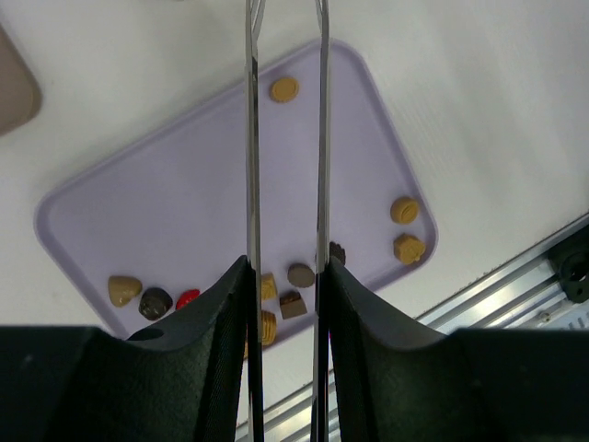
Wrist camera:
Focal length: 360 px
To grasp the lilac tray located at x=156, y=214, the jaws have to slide left.
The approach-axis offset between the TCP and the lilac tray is 4.9 in.
